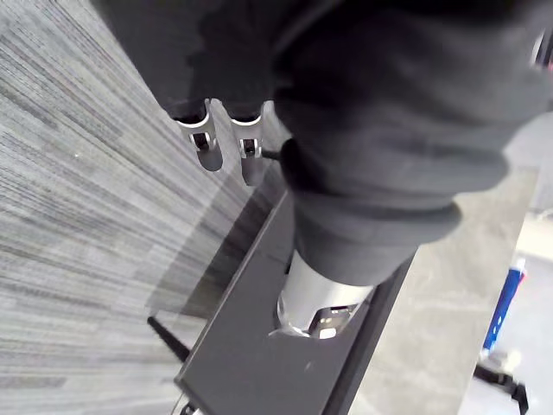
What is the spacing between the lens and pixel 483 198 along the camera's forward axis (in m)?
0.538

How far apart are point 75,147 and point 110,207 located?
0.523ft

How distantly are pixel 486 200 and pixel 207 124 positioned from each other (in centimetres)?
60.6

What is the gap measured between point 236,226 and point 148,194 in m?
0.381

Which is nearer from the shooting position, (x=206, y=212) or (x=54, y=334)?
(x=54, y=334)

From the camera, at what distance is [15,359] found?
597mm

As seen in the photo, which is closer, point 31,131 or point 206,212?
point 31,131

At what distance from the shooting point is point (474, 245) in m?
0.508

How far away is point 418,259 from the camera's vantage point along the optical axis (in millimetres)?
539

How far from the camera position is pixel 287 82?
0.064m

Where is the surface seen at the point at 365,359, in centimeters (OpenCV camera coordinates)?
(15.9, 27.4, 50.5)

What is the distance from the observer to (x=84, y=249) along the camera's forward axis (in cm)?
64.7

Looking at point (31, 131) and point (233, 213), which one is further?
point (233, 213)

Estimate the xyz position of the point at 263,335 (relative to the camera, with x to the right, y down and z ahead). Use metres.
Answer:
(-0.046, 0.278, 0.616)

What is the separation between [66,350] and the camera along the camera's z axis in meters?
0.684

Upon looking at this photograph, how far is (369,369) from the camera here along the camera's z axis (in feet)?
1.624

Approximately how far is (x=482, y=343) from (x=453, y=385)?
86mm

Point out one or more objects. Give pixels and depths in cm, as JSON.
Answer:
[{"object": "cabinet", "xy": [259, 347], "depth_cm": 60.7}]
